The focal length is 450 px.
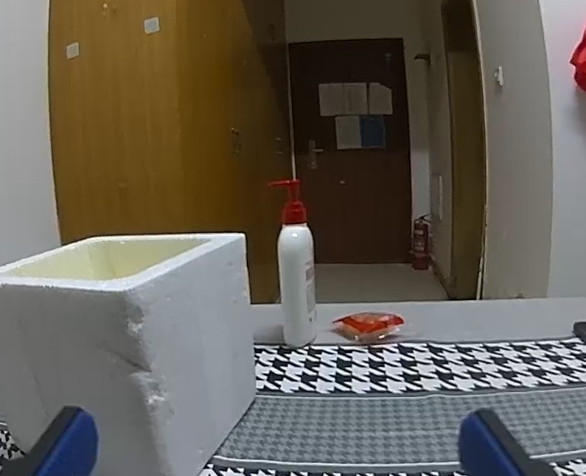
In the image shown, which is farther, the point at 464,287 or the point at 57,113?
the point at 464,287

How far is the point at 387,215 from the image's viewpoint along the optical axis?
3.982 metres

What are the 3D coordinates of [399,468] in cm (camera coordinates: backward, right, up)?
(-29.9, 8.1, -16.9)

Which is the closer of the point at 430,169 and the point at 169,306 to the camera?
the point at 169,306

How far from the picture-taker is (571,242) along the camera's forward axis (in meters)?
1.300

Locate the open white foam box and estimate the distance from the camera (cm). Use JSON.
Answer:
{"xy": [121, 357], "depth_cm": 24.7}

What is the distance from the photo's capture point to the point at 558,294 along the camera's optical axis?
4.384ft

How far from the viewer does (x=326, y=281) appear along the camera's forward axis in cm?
359.8

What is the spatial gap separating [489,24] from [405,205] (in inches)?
90.09

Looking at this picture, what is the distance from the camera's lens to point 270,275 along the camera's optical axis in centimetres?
298.8

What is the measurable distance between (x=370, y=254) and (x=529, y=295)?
8.363 ft

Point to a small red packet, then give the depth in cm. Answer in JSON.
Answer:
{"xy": [368, 326], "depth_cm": 53.6}

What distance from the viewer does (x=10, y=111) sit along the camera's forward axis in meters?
1.381

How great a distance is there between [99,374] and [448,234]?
3.020 m

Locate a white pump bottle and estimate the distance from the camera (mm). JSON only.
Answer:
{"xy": [296, 291], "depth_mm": 524}

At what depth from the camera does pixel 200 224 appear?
5.812 ft

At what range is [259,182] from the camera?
9.028ft

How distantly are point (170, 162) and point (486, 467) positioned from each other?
5.250 feet

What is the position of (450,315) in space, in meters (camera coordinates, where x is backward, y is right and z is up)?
(-0.610, 0.225, -0.107)

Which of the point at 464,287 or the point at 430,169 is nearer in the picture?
the point at 464,287
